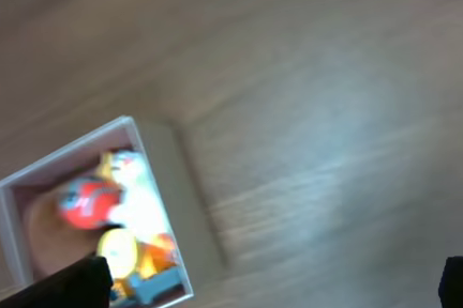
forward reach from the fingertips to the white duck plush (cm): 23.7
the white duck plush lateral offset from jaws (cm): left: 14.3
